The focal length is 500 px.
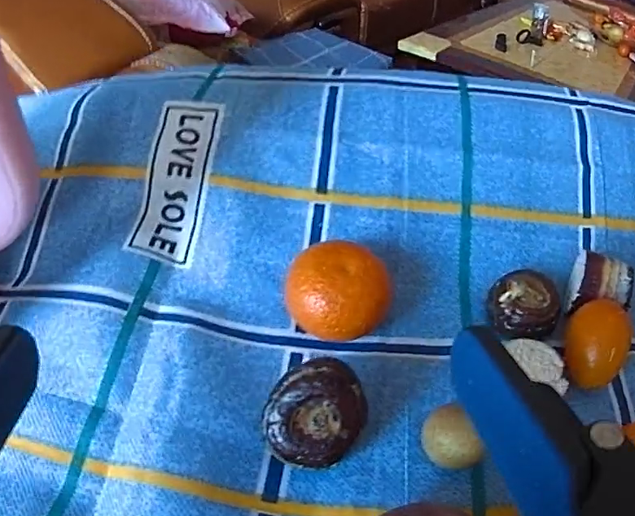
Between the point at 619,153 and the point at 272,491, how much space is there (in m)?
0.268

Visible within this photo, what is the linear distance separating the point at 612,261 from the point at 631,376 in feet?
0.191

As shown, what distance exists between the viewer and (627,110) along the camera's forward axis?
0.275m

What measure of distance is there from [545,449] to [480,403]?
0.083 feet

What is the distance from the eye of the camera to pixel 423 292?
245mm

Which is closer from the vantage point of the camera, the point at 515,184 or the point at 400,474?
the point at 400,474

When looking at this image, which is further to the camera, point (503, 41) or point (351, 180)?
point (503, 41)

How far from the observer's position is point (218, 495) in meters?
0.165

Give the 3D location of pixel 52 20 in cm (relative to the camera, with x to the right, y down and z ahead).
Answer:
(-48.9, -43.7, 75.6)

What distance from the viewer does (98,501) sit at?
15.8 centimetres

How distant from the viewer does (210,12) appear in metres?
1.168

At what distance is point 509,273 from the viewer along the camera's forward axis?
0.768ft

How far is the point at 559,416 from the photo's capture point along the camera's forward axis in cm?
8.0

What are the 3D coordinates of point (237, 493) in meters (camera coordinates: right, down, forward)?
(-0.026, 0.088, 0.168)

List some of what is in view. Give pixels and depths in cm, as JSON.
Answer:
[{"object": "small yellow fruit", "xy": [451, 435], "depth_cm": 17.2}, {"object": "dark brown fruit", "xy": [314, 411], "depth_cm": 17.4}, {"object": "orange", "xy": [337, 289], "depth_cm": 20.5}]

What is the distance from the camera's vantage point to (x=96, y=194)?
0.258m

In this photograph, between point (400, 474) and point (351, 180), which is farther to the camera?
point (351, 180)
